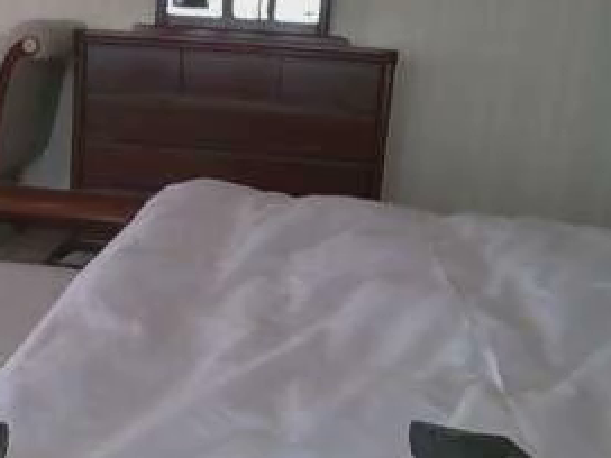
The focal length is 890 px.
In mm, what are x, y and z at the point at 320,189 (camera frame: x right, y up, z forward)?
(46, 142, 3265)

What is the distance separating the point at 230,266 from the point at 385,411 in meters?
0.472

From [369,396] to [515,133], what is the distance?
9.941 ft

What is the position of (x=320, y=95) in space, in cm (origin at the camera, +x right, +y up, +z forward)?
(4.5, 47.6, 320.6)

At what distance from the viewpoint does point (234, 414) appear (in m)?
0.767

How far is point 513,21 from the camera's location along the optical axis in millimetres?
3638

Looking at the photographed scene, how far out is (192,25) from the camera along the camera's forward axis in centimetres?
353.2

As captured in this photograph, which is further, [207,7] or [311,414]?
[207,7]

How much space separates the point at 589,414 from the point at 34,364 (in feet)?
1.721

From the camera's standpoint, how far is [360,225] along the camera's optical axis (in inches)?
59.62

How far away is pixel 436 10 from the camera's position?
11.874 feet

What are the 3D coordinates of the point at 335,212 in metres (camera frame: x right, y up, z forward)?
(0.050, 0.029, 1.588)

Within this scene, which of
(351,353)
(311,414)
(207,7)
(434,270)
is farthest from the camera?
(207,7)

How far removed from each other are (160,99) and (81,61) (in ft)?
1.057

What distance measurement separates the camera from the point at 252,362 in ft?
2.932

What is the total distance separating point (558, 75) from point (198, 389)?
3168 mm

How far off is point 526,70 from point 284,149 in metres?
1.097

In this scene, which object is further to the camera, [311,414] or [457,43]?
[457,43]

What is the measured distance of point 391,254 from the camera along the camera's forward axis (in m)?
1.348

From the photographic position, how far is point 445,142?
373.9 centimetres

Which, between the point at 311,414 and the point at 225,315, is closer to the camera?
the point at 311,414

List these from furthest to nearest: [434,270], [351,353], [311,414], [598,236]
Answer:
[598,236] > [434,270] > [351,353] > [311,414]

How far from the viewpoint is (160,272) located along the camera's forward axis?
1139mm
